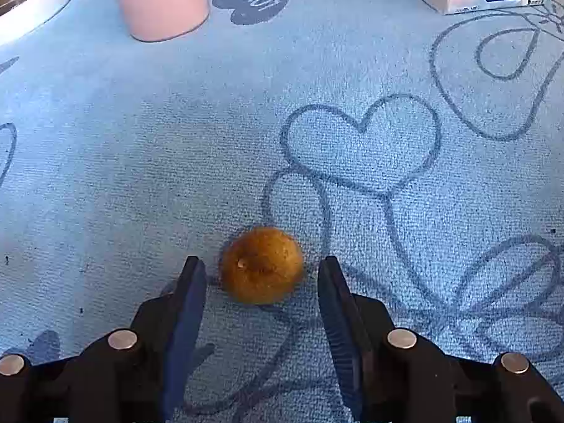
Find the true width of the brown fruit at column 264, row 263. Measure in centimeters. Return JSON. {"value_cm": 2.7}
